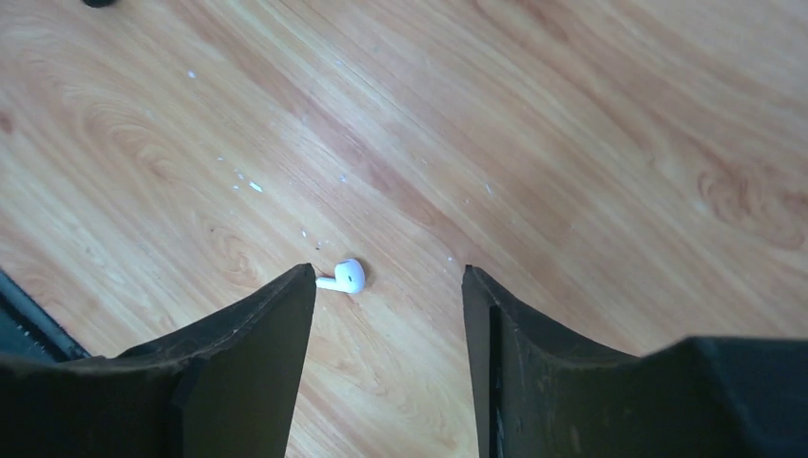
* **side shift to align with the earbud at pixel x=346, y=281 (meters; positive means left):** +0.023
* **range to the earbud at pixel x=346, y=281 (meters):** 0.219
